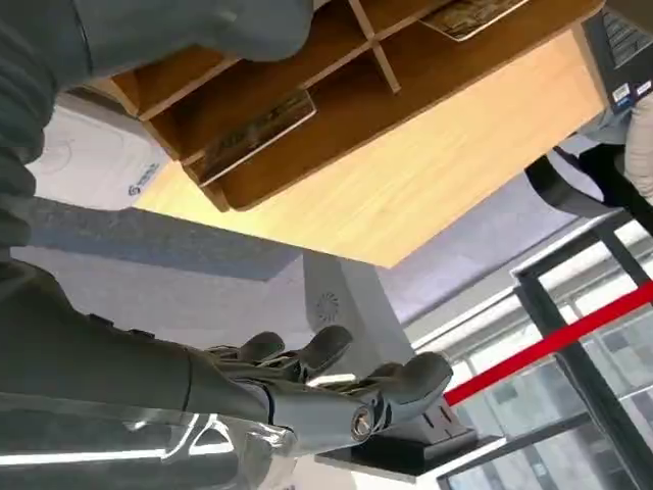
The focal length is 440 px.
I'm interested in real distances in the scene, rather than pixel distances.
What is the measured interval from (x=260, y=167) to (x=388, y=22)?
87 millimetres

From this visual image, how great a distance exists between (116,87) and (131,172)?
14.7 centimetres

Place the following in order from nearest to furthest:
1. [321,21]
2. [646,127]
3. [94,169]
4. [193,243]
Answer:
1. [321,21]
2. [94,169]
3. [646,127]
4. [193,243]

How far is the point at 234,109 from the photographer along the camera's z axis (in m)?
0.205

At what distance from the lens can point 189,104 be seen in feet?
0.708

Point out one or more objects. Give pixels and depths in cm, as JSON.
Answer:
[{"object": "card", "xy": [253, 130], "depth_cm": 19.2}, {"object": "box", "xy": [384, 112], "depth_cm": 20.5}]

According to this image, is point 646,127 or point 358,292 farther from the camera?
point 358,292

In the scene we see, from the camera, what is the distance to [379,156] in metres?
0.441

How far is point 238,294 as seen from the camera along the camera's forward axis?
2.035 meters

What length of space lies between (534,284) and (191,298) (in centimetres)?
218.5

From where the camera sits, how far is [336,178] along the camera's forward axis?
44.6 centimetres

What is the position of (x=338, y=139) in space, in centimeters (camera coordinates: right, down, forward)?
(0.6, -5.0, 20.9)

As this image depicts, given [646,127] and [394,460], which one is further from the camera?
[394,460]

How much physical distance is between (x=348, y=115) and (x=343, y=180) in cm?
24.1

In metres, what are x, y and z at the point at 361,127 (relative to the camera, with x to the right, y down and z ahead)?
(0.016, -0.055, 0.207)

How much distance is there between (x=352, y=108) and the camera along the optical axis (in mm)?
212

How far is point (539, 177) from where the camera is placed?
85.4 cm

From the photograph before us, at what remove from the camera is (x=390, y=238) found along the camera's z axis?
59.3cm
